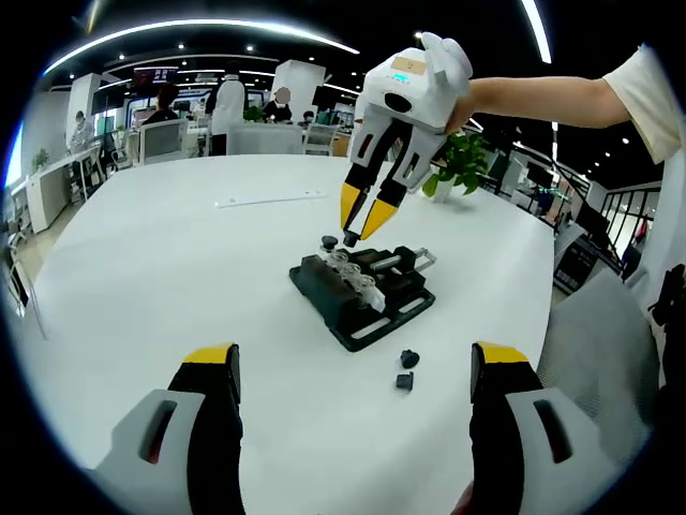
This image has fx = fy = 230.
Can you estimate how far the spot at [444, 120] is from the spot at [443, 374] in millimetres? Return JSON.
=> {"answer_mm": 239}
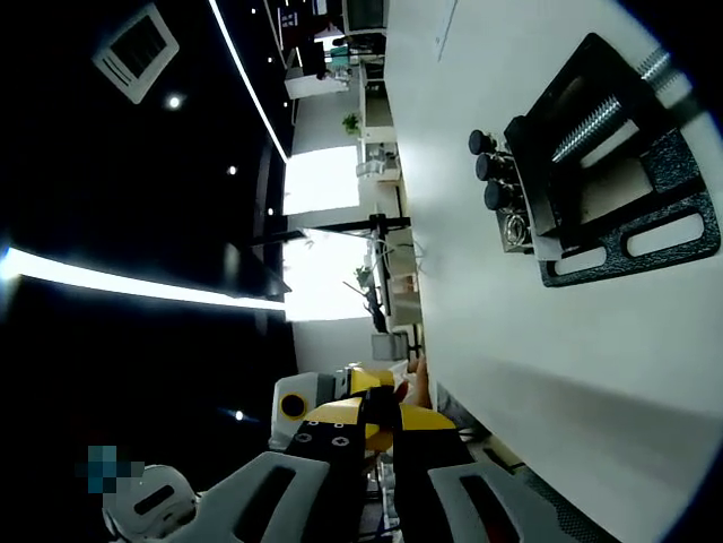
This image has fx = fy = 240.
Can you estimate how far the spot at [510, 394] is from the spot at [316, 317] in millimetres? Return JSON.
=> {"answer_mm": 3898}
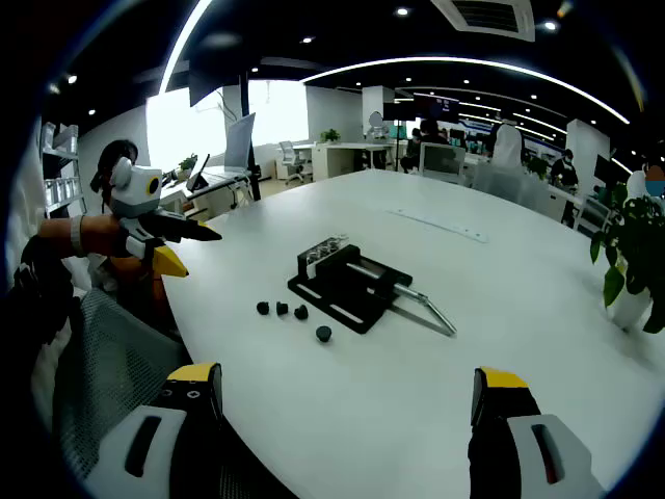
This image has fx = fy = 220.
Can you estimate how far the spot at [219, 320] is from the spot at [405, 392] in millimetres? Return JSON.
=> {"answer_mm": 257}
